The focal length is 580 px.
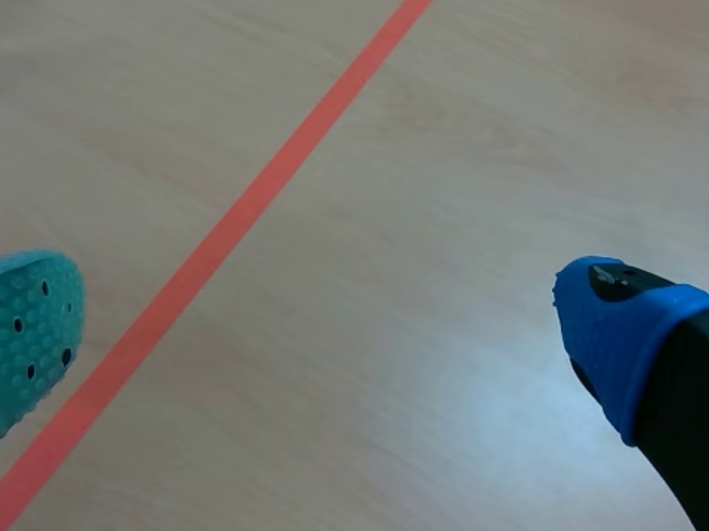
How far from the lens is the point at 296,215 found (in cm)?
38.0

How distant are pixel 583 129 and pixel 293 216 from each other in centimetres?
22.1

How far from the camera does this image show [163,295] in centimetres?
35.2

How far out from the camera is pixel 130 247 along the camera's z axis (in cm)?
36.9

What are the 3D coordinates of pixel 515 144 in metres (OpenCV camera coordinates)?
(0.115, -0.087, 0.409)

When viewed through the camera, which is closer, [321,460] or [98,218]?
[321,460]

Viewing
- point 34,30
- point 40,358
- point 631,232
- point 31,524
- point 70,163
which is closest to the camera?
point 40,358

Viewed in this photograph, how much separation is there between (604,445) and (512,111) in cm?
24.4

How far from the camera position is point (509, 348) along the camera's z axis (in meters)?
0.332

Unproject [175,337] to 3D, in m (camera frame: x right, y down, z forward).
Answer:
(-0.103, 0.042, 0.338)

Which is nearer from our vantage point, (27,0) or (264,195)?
(264,195)

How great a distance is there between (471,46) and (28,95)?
0.341 m

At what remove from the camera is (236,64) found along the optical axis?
45.3cm

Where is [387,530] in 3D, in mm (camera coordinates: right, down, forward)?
(16, 131, 286)

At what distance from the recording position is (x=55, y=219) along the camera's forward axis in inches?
14.94

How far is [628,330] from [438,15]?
1.477 ft

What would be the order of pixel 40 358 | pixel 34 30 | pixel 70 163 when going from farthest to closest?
1. pixel 34 30
2. pixel 70 163
3. pixel 40 358

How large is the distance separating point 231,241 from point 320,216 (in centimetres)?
5.9

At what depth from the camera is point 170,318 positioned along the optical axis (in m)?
0.344

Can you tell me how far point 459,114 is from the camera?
42.4 cm

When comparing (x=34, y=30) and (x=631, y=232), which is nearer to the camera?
(x=631, y=232)

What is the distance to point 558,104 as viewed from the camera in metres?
0.428
